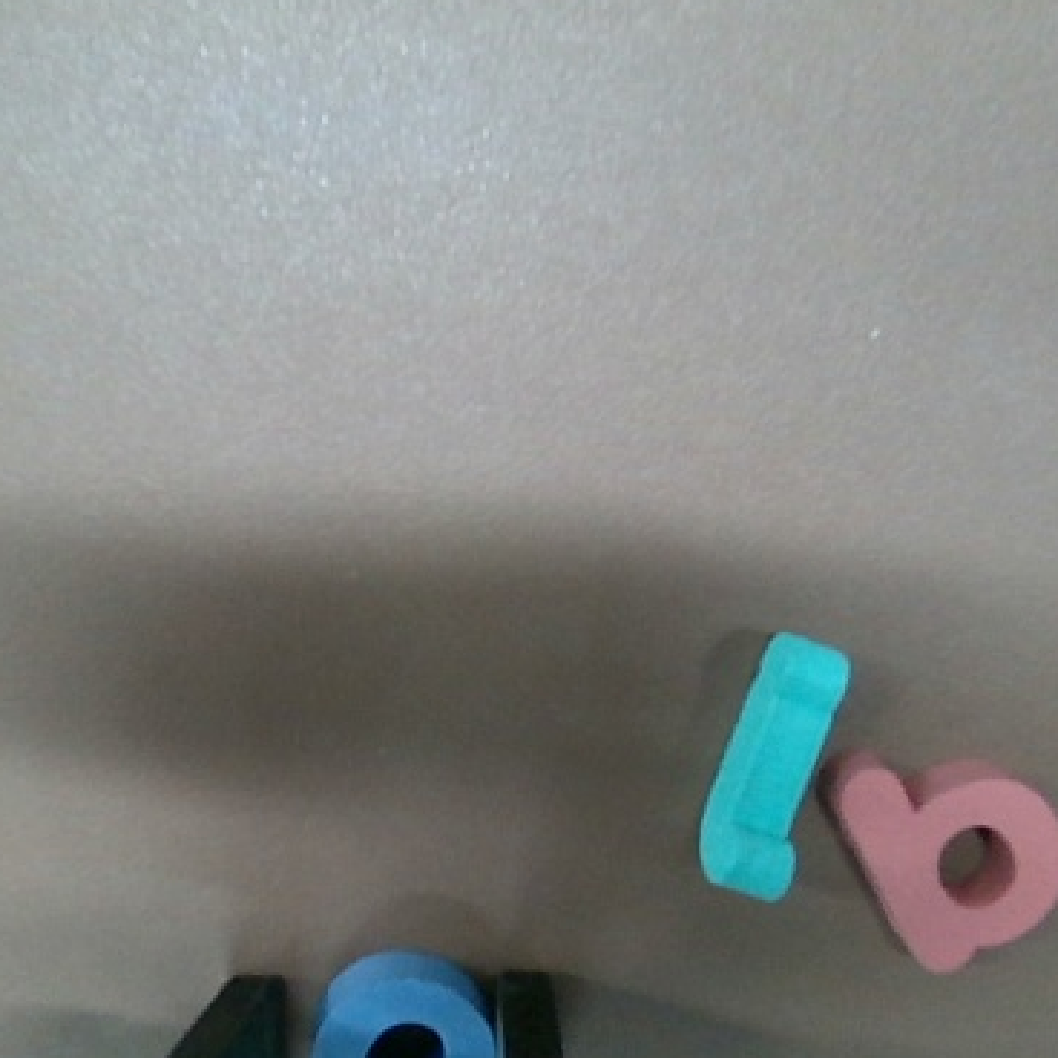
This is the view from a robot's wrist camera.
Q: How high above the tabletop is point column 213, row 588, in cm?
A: Approx. 0.0 cm
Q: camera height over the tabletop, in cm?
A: Approx. 13.7 cm
